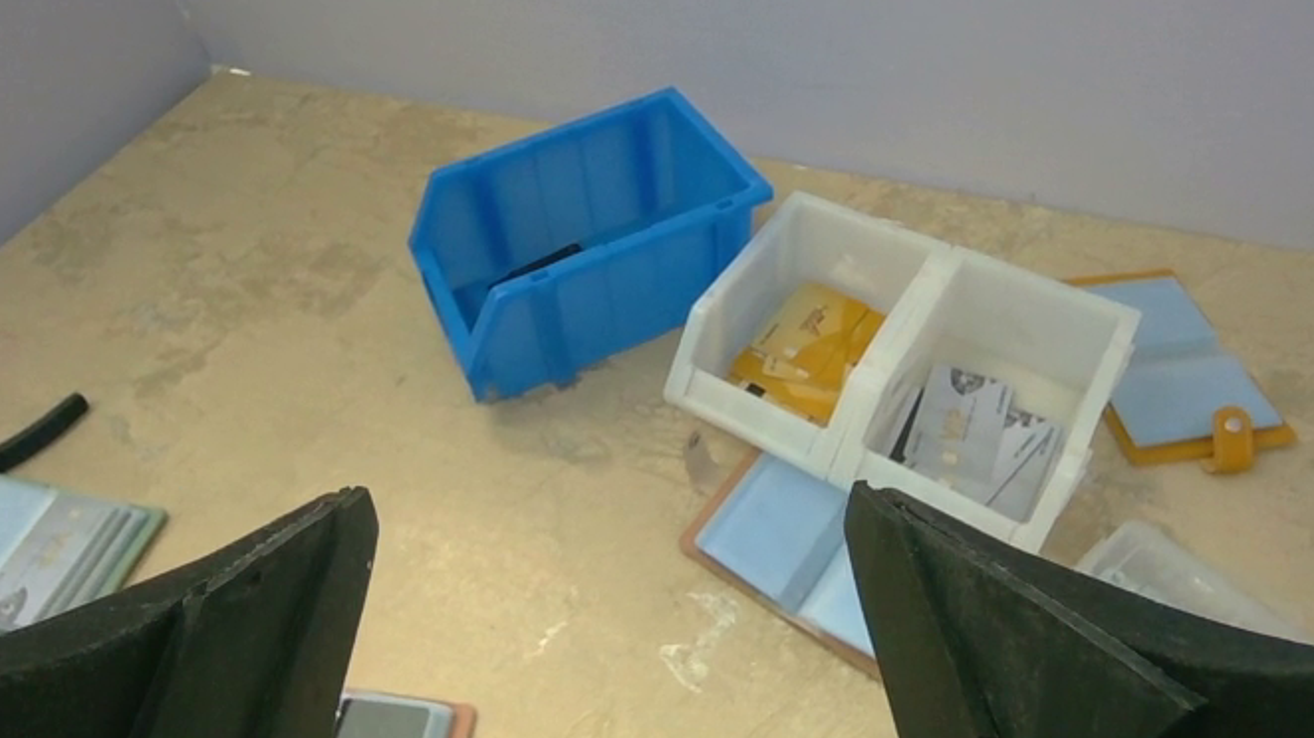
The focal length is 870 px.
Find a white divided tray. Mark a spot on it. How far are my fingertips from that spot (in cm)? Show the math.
Where the fingertips would meet: at (612, 464), depth ≈ 14.8 cm
White divided tray: at (989, 318), depth ≈ 58.0 cm
Forward = object depth - fingertip depth = 58.0 - 14.8 = 43.2 cm
Right of the fingertips ≈ 24.9 cm
Down from the fingertips ≈ -2.2 cm
Distance = √(forward² + right² + down²) = √(43.2² + 24.9² + (-2.2)²) = 49.9 cm
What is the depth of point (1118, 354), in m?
0.51
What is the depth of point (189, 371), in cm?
68.2
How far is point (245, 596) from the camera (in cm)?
9.5
